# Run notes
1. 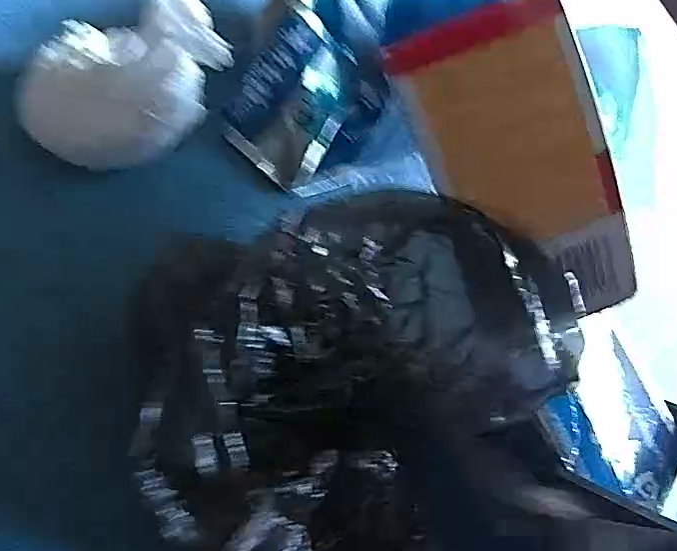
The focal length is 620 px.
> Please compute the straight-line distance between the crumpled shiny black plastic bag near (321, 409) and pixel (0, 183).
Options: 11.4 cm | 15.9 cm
11.4 cm
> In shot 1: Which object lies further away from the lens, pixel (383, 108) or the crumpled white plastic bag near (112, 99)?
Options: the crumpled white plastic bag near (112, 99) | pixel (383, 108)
pixel (383, 108)
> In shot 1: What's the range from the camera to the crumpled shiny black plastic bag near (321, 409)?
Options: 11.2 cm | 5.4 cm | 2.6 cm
11.2 cm
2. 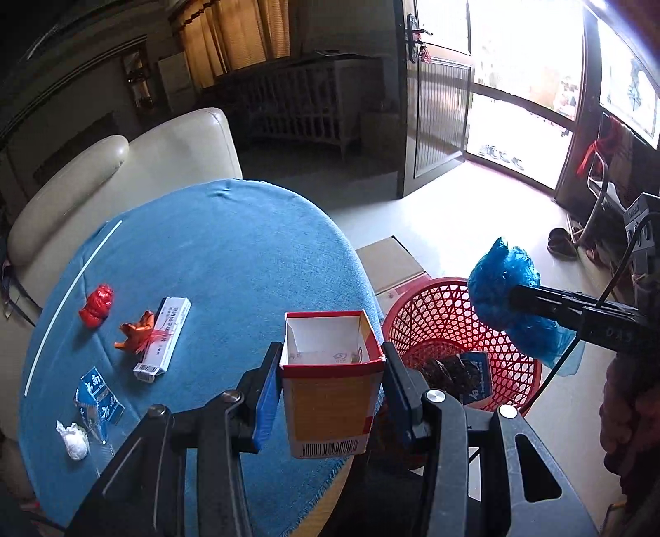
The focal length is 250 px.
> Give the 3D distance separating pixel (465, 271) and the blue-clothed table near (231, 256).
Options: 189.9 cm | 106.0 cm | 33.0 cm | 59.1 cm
106.0 cm
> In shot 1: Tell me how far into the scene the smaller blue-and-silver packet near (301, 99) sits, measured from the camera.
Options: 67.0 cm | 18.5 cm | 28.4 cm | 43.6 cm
18.5 cm
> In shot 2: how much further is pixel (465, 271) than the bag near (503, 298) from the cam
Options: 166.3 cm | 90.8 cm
90.8 cm
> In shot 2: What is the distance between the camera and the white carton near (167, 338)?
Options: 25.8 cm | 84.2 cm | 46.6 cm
25.8 cm
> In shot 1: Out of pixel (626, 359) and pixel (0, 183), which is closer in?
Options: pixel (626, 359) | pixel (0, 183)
pixel (0, 183)
